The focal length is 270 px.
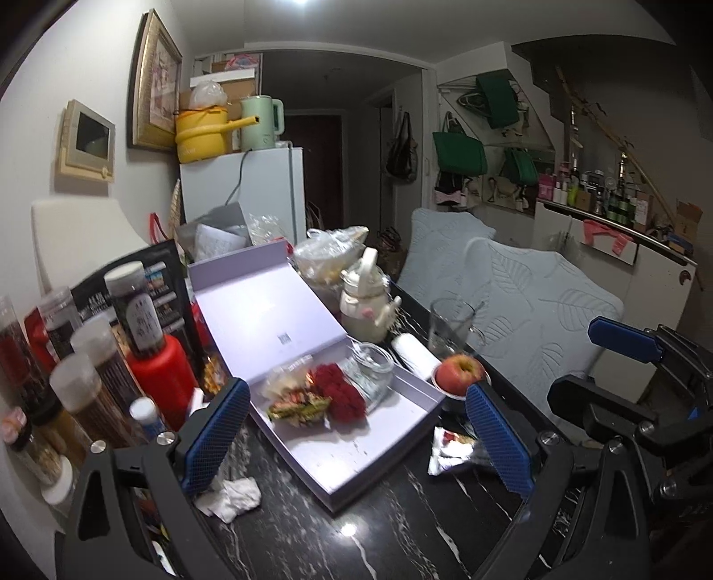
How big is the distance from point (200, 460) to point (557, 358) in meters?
0.617

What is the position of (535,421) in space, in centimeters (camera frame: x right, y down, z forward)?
(30.8, 20.3, 36.0)

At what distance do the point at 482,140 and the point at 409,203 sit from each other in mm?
908

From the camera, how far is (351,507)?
270 millimetres

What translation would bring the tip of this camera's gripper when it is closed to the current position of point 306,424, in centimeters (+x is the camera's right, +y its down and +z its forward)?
(-6.9, 13.9, 22.8)

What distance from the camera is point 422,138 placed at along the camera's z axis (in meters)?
1.770

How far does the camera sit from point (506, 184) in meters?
2.091

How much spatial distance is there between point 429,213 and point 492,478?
1.001 metres

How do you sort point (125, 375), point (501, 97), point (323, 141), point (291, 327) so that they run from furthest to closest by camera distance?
point (323, 141)
point (501, 97)
point (291, 327)
point (125, 375)

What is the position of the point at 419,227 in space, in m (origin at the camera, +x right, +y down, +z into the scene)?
(0.268, -0.310, 1.096)

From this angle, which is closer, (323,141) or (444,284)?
(444,284)

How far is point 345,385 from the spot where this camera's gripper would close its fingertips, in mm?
272

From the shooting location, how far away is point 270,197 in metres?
1.019

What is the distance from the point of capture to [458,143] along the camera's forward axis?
1682mm

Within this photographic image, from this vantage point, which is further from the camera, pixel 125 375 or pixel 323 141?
pixel 323 141

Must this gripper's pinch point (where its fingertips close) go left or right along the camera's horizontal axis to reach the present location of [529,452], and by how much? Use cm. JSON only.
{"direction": "right", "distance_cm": 5.3}

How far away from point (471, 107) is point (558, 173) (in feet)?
2.944

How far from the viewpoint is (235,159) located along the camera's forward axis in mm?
890

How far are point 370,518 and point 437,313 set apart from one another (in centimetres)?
35.0

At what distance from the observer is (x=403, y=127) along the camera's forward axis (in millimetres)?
2048

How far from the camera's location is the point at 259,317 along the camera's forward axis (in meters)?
0.477

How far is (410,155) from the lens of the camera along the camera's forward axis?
206.4cm

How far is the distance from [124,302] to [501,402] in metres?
0.367

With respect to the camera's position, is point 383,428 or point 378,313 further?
point 378,313

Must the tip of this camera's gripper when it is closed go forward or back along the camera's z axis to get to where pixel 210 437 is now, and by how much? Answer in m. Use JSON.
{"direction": "back", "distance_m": 0.058}

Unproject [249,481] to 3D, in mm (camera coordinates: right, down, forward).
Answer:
(-138, 234, 283)

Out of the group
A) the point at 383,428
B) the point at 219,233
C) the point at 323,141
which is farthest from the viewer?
the point at 323,141
